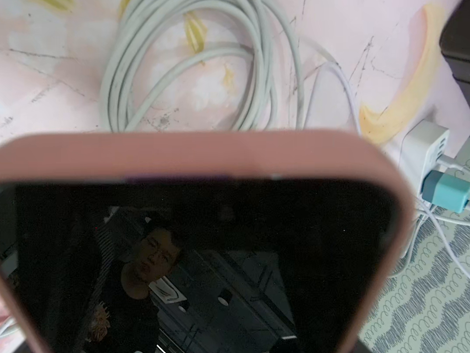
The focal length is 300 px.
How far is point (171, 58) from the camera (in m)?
0.183
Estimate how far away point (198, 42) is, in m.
0.187
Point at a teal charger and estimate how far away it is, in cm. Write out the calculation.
Position in the image: (446, 191)
Edges: (441, 208), (451, 175)
Span in pixels = √((451 − 441)² + (208 − 175)²) = 34 px
Real span ≈ 4.5 cm
Depth = focal length × real span ÷ span in pixels = 300 × 4.5 ÷ 34 = 39.7 cm
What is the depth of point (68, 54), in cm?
15.2
